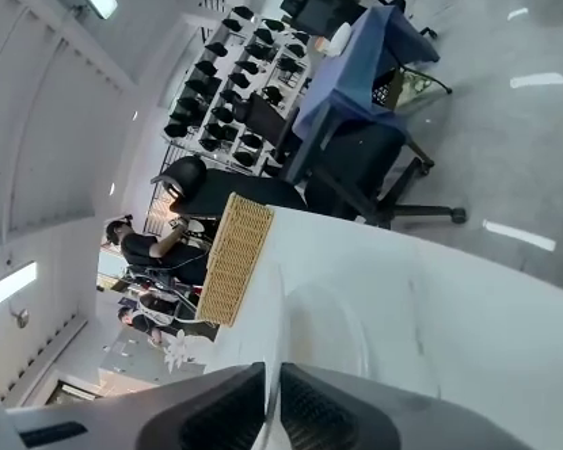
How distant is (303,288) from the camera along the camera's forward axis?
0.218 metres

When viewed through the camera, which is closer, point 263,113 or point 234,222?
point 234,222

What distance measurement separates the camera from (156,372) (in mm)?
1902

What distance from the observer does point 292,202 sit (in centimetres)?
101.6

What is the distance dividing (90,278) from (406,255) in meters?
4.209

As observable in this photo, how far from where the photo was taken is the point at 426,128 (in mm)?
1106

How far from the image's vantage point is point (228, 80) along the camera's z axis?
7.757 ft

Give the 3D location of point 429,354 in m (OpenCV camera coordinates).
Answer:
(0.074, 0.059, 0.074)

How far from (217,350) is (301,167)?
22.57 inches

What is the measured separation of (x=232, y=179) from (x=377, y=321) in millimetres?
997

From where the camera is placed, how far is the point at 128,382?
1.671 meters

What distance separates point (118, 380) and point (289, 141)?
10.390 feet

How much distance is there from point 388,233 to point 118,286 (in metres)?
4.993

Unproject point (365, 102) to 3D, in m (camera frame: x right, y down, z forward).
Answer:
(0.337, -0.507, 0.771)

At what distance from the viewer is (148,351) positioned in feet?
6.976

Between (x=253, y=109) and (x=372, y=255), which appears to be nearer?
(x=372, y=255)

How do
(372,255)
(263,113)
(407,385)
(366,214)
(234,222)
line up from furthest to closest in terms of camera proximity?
(263,113)
(366,214)
(234,222)
(372,255)
(407,385)

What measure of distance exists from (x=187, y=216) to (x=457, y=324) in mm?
730

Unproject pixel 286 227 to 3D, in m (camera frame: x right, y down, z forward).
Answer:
(0.009, 0.003, 0.350)

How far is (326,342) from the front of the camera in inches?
5.48

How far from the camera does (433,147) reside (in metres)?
1.009

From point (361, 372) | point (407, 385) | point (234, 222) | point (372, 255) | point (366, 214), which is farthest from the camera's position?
point (366, 214)

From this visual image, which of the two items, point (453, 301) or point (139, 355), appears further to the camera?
point (139, 355)
